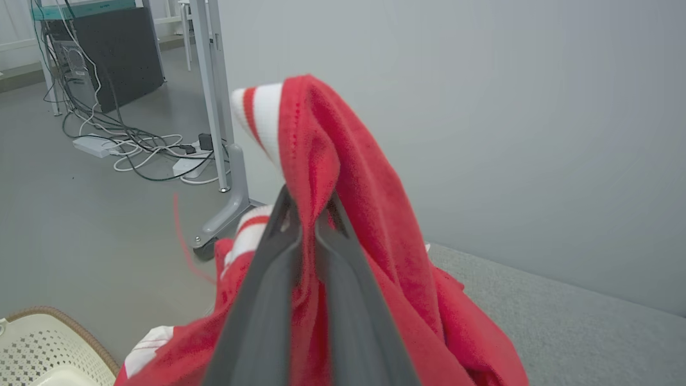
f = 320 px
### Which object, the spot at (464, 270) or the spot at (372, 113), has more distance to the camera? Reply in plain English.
The farther one is the spot at (372, 113).

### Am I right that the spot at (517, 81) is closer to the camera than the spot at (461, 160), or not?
yes

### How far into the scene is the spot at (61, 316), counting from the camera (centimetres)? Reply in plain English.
Around 48 centimetres.

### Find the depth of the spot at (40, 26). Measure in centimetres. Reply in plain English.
Its depth is about 119 centimetres.

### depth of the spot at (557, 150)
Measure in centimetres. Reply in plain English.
51 centimetres, roughly.

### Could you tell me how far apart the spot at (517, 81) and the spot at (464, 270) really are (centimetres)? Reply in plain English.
Approximately 31 centimetres.

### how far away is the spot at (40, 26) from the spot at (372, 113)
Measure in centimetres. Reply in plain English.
Just about 163 centimetres.

